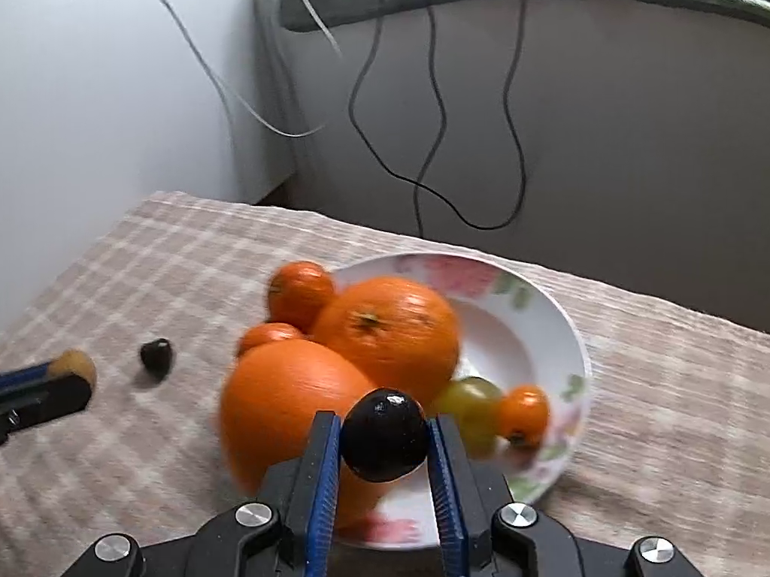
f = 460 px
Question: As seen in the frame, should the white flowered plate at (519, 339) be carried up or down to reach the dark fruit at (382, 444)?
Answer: Down

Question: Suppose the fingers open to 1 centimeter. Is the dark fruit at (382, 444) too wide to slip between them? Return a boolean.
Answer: True

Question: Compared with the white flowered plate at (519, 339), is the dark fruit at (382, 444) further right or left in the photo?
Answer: Left

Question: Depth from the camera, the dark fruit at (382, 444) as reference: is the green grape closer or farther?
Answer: Farther

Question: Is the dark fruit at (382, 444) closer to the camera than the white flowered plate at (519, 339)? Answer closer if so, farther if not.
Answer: Closer

